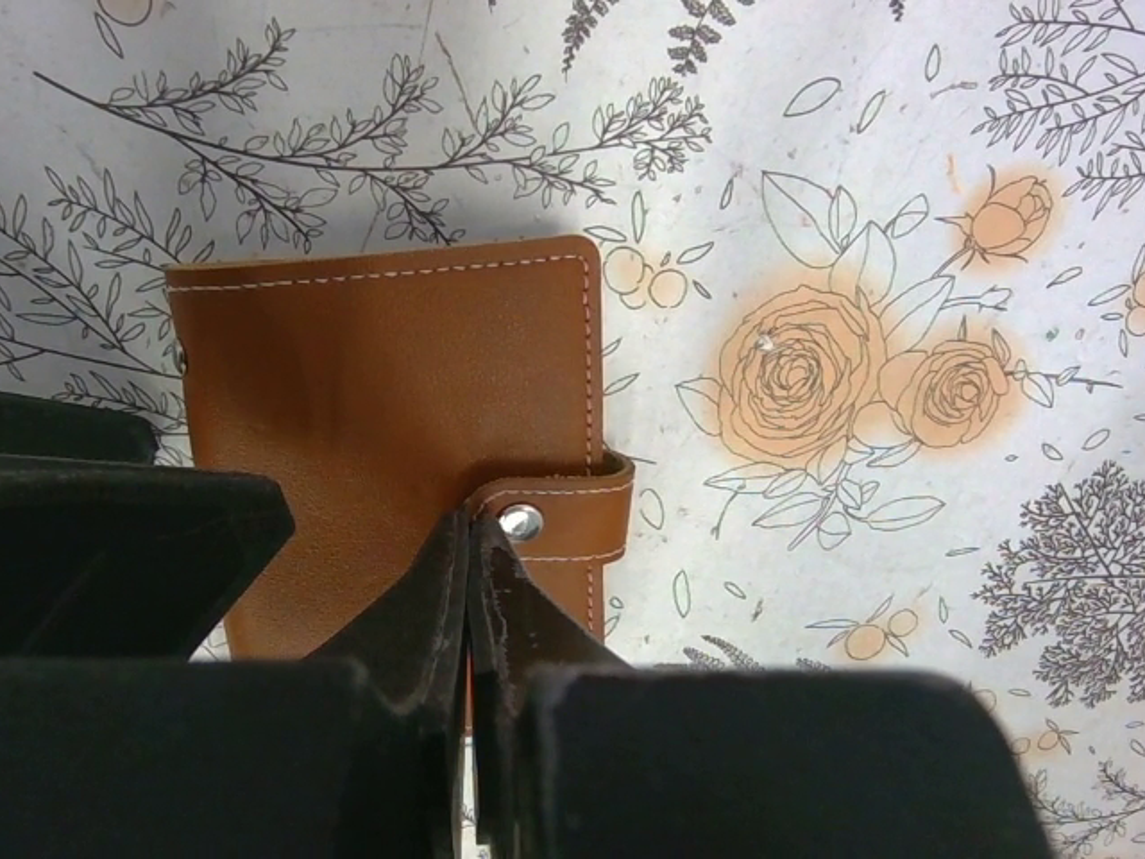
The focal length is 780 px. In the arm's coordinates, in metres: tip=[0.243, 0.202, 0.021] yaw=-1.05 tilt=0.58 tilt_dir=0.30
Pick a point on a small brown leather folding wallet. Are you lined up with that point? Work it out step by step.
Small brown leather folding wallet: at (390, 380)
Spot straight below the gripper: (458, 495)
Offset right in the picture ~ -0.015 m
Offset up in the picture ~ 0.030 m
Picture right, in the arm's axes = (cos(yaw), sin(yaw)) = (cos(-1.05), sin(-1.05)) = (0.498, -0.867)
Picture up, in the arm's axes = (-sin(yaw), cos(yaw)) = (0.867, 0.498)
Move = offset right * picture right + offset up * picture up = -0.015 * (0.498, -0.867) + 0.030 * (0.867, 0.498) = (0.019, 0.028) m
Goal = tip + move = (0.243, 0.202) + (0.019, 0.028) = (0.262, 0.230) m
Distance to move = sqrt(0.019**2 + 0.028**2) = 0.034 m
Lined up (within 0.02 m)? 0.034 >= 0.02, so no
